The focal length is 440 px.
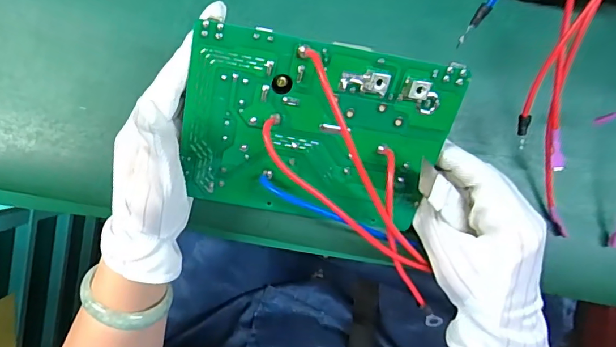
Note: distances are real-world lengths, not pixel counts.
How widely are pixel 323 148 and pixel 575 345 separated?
107.8 cm

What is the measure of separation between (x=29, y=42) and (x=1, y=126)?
67mm

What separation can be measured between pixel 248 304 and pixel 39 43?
29.9 centimetres

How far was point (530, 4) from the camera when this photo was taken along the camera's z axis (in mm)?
352

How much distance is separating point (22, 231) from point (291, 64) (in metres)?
0.490

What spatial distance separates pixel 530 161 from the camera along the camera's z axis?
368 mm

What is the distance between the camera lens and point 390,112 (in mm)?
277

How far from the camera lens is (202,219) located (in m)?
0.331

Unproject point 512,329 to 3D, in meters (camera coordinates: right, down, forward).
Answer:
(0.130, 0.102, 0.302)

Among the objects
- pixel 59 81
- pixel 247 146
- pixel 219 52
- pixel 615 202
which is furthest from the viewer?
pixel 615 202

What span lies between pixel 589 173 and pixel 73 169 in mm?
398

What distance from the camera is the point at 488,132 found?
1.208ft

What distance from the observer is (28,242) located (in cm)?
55.1

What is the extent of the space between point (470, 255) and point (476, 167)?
56mm

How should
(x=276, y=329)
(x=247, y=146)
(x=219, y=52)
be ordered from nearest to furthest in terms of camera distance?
(x=219, y=52) < (x=247, y=146) < (x=276, y=329)

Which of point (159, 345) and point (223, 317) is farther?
point (223, 317)

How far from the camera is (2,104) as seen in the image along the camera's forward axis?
31.7cm

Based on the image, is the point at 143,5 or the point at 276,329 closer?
the point at 143,5

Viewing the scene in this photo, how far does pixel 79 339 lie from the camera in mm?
331

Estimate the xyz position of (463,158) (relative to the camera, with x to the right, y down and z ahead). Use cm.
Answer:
(9.5, -0.9, 29.5)

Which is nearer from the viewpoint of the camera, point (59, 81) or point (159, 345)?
point (59, 81)

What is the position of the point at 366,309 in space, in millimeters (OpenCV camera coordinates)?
(58, 143, 469)

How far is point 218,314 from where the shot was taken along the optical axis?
437 mm
